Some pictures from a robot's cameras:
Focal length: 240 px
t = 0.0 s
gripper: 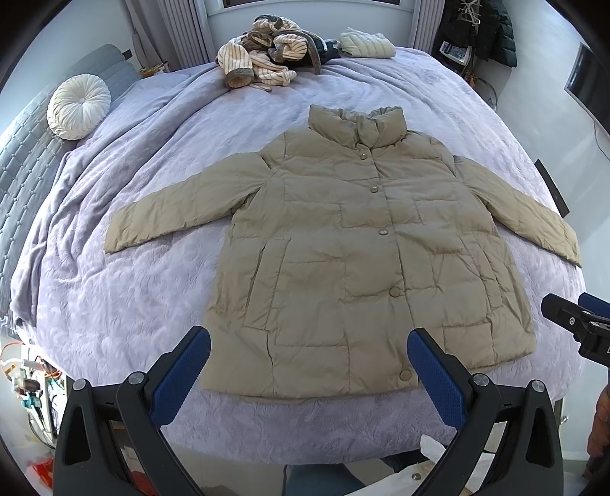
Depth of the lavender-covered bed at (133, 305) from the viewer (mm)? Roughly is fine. 372
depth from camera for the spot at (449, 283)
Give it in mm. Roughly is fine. 329
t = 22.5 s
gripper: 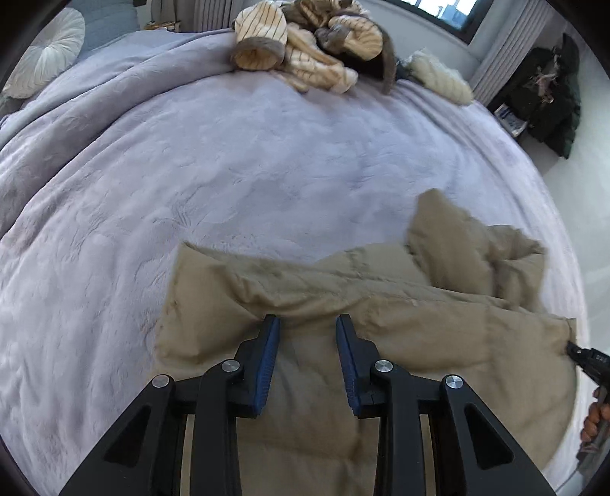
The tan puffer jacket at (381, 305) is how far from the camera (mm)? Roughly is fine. 142
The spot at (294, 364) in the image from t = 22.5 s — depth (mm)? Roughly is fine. 131
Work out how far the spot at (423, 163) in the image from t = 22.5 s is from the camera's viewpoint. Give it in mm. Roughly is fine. 324
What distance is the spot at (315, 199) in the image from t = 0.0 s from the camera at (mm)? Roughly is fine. 419
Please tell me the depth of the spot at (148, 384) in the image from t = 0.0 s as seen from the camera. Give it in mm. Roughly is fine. 61
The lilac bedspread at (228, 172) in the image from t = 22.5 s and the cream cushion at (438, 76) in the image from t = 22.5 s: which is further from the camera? cream cushion
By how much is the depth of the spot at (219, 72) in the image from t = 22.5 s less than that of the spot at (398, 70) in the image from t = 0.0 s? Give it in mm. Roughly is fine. 381
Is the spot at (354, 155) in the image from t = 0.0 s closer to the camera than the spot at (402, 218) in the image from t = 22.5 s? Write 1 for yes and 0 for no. 0
